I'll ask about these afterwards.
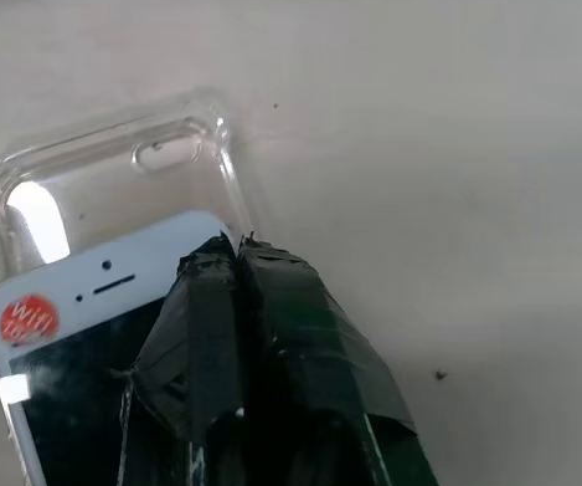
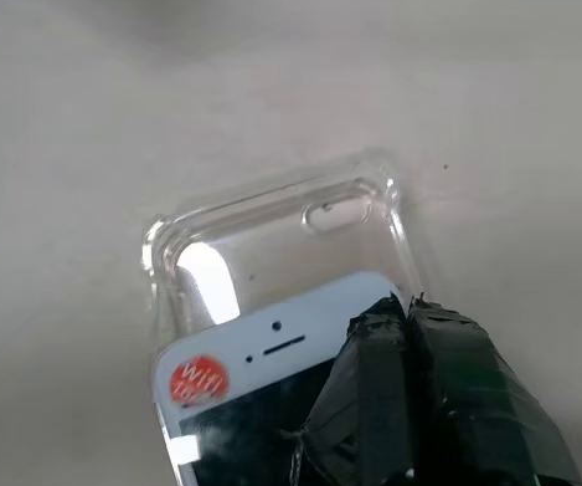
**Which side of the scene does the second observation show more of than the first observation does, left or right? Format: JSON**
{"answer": "left"}

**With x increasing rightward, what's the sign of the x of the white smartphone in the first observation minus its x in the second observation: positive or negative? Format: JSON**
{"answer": "negative"}

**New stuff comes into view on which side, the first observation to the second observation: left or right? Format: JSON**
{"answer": "left"}

